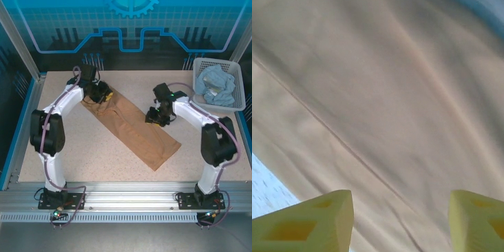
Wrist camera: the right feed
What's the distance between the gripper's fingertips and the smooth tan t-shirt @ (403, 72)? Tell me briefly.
Straight-line range from the fingertips to the smooth tan t-shirt @ (403, 72): 87 mm.

